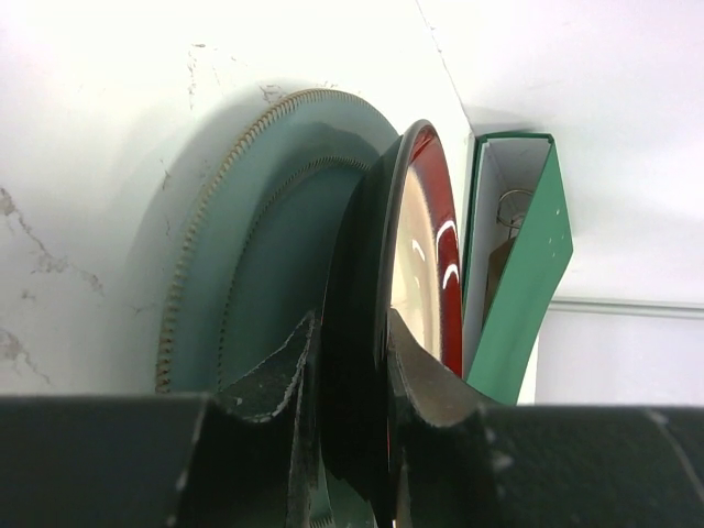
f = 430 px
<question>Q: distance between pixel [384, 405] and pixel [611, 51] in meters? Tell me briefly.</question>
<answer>Pixel [611, 51] lies at a distance from pixel [384, 405] of about 0.342 m.</answer>
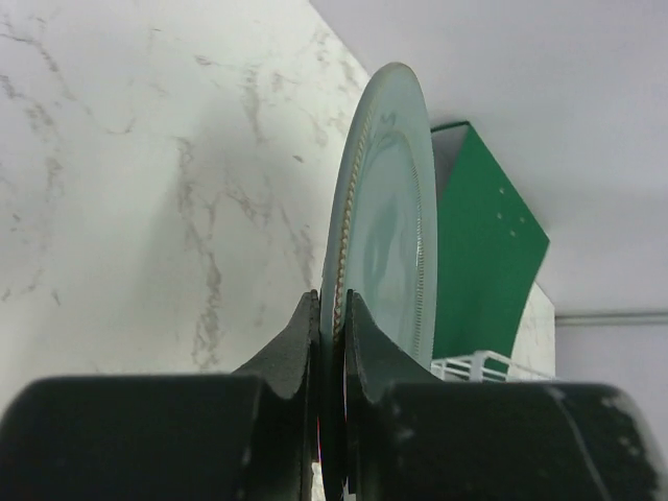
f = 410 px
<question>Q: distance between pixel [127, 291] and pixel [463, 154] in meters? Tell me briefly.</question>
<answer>Pixel [463, 154] lies at a distance from pixel [127, 291] of about 0.398 m.</answer>
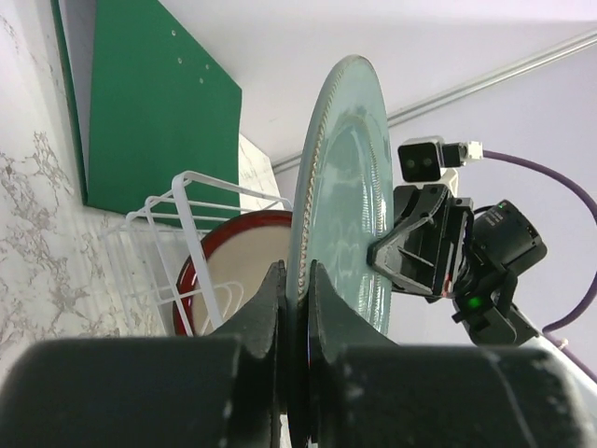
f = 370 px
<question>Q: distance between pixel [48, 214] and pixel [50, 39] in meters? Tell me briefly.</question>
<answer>Pixel [50, 39] lies at a distance from pixel [48, 214] of about 0.198 m.</answer>
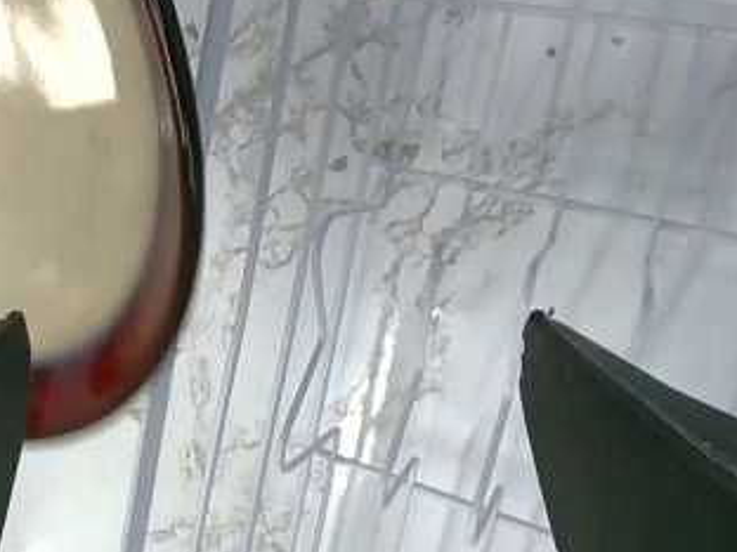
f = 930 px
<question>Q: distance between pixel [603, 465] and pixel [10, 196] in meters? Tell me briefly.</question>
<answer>Pixel [10, 196] lies at a distance from pixel [603, 465] of about 0.132 m.</answer>
